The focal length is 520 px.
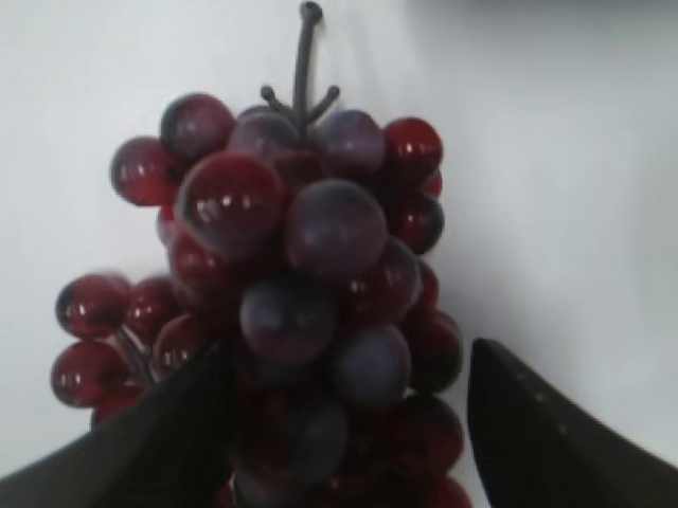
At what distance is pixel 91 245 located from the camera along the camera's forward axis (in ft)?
0.53

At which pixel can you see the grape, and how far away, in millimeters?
[308, 275], 97 millimeters

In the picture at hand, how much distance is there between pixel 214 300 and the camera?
10.6cm

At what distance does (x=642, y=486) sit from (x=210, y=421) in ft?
0.24

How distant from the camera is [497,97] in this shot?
17.1 cm

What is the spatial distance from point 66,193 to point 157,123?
0.113 feet

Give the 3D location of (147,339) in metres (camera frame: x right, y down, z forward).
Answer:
(-0.051, 0.027, 0.139)

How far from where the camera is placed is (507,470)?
0.10 metres

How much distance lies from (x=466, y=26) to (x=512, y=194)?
0.06 meters

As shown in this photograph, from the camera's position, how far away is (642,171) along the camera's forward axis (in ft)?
0.59

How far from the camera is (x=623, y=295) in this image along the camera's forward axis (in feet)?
0.61

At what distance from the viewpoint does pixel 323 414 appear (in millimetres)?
102

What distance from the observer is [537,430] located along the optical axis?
83 mm

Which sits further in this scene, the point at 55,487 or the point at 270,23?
the point at 270,23

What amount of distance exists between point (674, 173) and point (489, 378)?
0.415 ft

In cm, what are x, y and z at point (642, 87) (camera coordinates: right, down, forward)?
(10.2, -5.0, 17.6)

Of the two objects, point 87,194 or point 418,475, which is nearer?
point 418,475

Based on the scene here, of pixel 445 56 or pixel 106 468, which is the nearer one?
pixel 106 468
